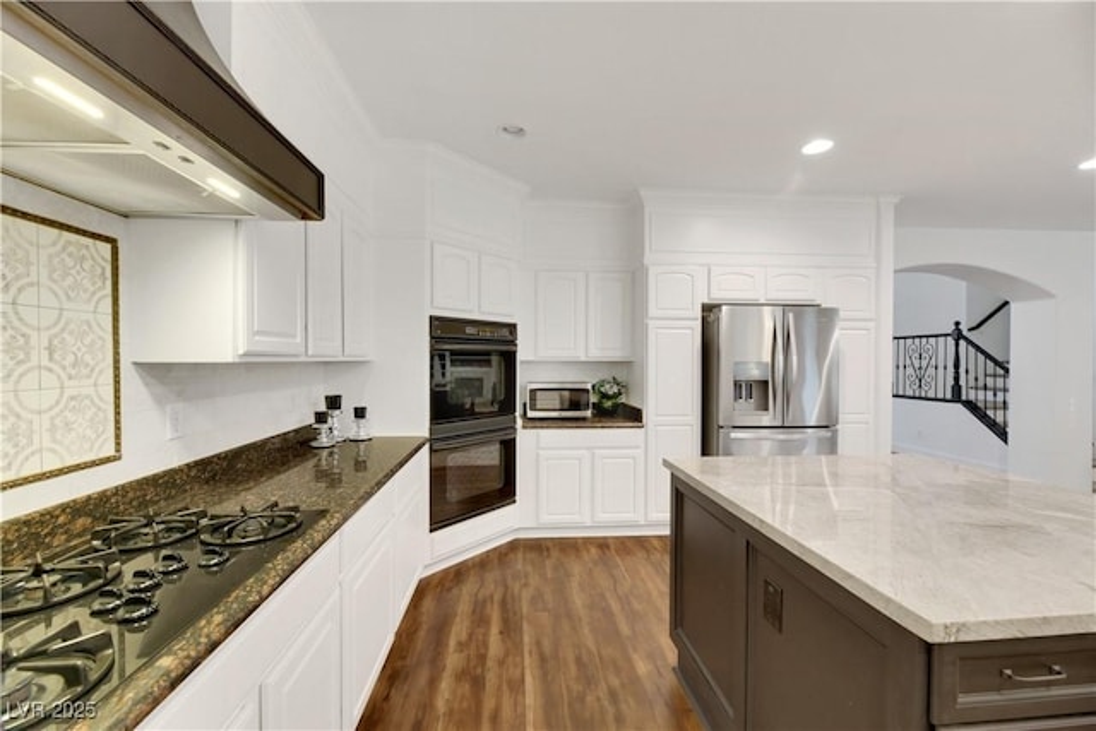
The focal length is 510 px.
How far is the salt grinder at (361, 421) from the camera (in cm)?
284.8
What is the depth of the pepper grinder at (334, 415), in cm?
268.8
